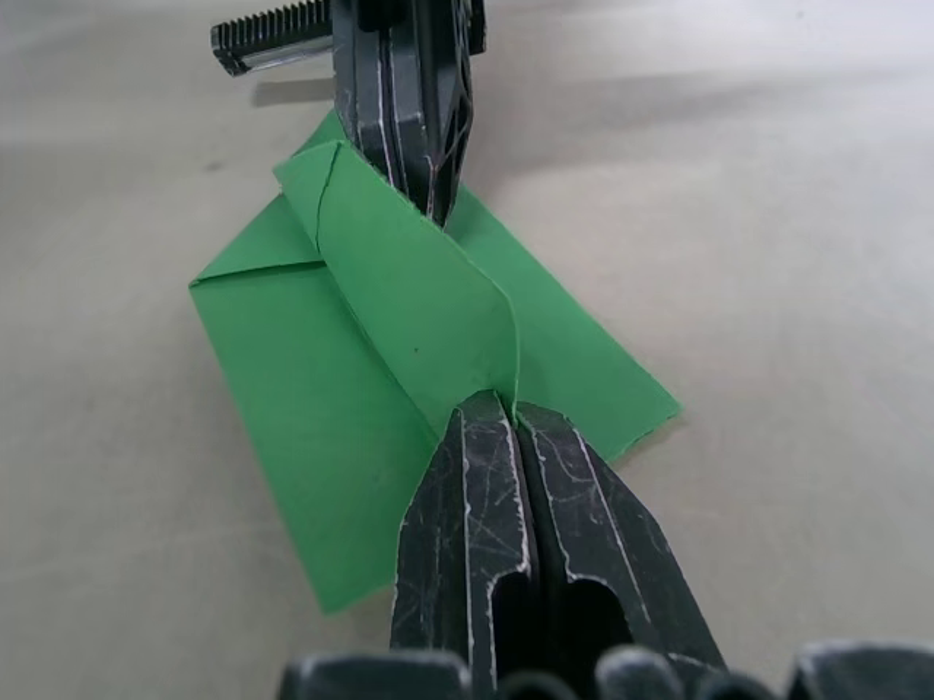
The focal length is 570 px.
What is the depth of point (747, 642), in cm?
8.7
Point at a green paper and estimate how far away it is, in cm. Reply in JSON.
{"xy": [355, 320], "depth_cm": 12.5}
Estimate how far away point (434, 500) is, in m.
0.07
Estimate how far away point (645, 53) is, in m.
0.18
